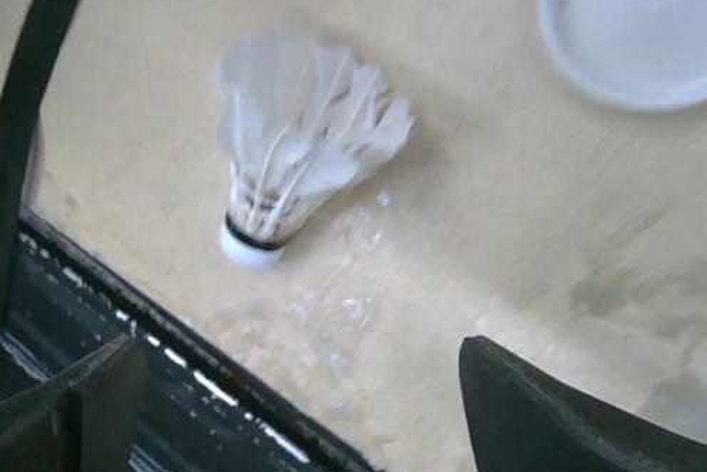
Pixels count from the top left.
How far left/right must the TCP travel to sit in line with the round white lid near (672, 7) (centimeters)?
10.4 right
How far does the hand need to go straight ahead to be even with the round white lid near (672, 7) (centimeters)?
8.7
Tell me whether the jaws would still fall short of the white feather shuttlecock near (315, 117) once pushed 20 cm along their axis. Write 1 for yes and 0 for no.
0
